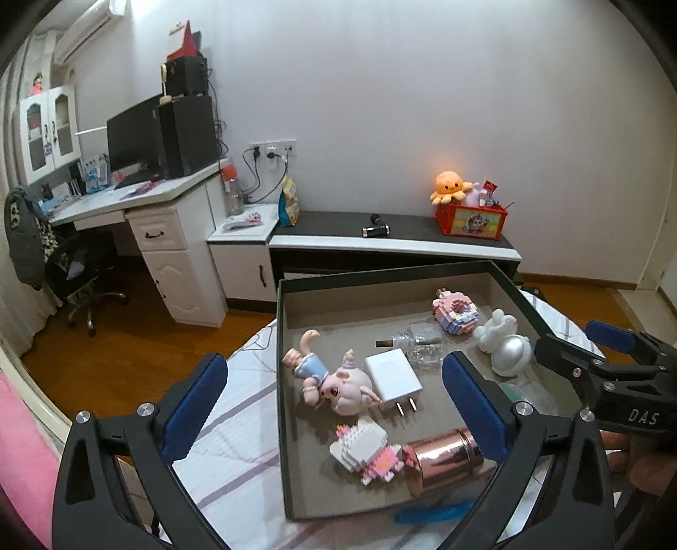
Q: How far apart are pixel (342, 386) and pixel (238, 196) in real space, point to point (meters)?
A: About 1.271 meters
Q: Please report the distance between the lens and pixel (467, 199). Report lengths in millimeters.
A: About 1054 millimeters
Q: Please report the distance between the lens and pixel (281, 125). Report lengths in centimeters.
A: About 111.1 centimeters
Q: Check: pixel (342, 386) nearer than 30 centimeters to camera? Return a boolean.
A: True
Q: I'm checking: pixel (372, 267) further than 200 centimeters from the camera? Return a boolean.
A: False
